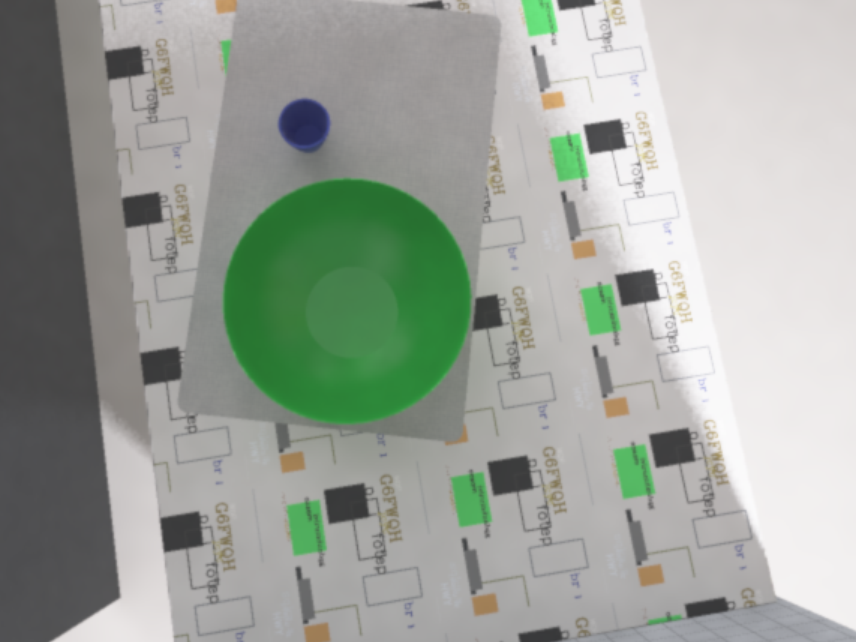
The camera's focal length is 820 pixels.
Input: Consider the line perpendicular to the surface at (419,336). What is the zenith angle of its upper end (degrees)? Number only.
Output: 36
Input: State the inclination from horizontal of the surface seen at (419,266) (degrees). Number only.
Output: 39
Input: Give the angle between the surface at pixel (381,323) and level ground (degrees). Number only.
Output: 0
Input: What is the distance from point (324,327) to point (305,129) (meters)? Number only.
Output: 0.20
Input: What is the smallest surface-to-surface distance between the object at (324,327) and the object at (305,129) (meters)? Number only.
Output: 0.05
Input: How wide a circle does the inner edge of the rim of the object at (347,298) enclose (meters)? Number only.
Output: 0.21
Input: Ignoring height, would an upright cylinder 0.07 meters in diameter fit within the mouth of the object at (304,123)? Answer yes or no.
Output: no
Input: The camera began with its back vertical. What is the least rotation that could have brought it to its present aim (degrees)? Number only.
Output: 82
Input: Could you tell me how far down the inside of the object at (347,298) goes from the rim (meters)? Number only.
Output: 0.08
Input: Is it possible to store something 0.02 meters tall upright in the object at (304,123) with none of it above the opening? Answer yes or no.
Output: yes
